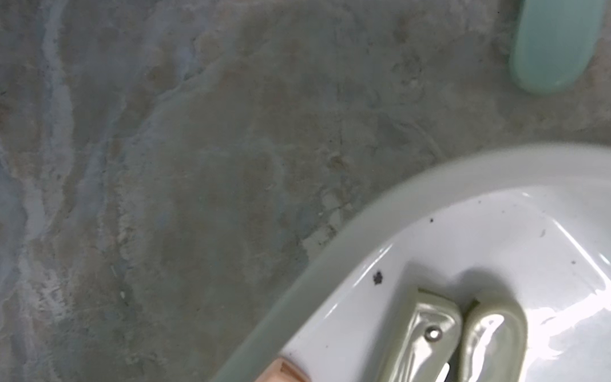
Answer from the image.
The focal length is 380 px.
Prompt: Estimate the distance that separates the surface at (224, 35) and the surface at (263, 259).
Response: 69 mm

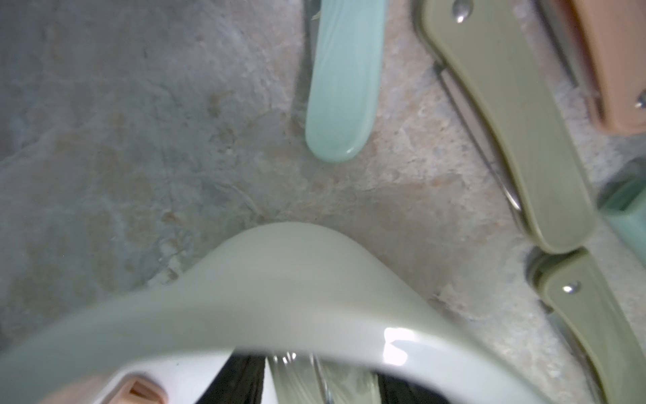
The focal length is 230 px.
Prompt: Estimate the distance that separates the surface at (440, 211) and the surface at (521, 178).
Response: 30 mm

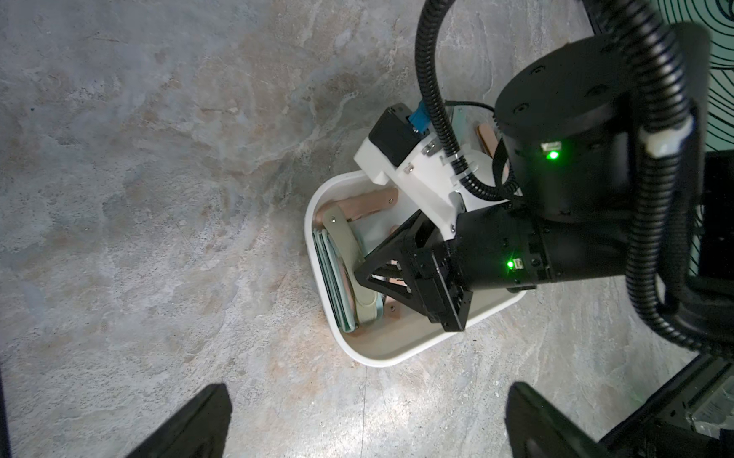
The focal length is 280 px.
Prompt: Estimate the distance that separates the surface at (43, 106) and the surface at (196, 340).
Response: 228 mm

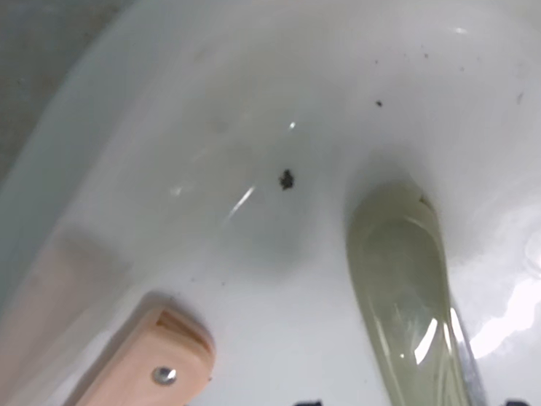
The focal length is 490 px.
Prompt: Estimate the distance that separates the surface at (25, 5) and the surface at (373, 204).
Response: 86 mm

